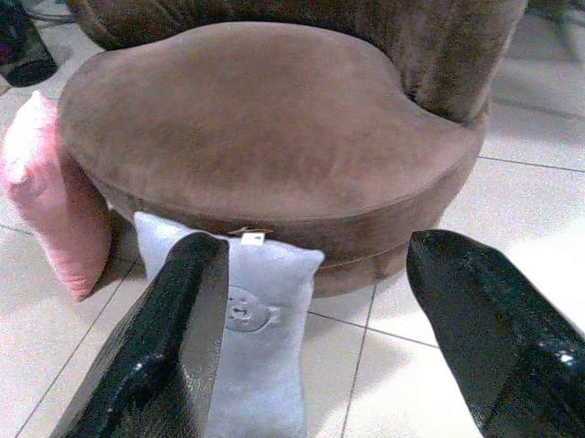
foreground pick, the point at <266, 125> vs the point at <383, 322>:
the point at <266, 125>
foreground pick, the point at <483, 392> vs the point at <86, 141>:
the point at <483, 392>
foreground pick, the point at <135, 56> vs the point at <477, 294>:
the point at <477, 294>
measured depth of the point at <339, 182>:
19.6 inches
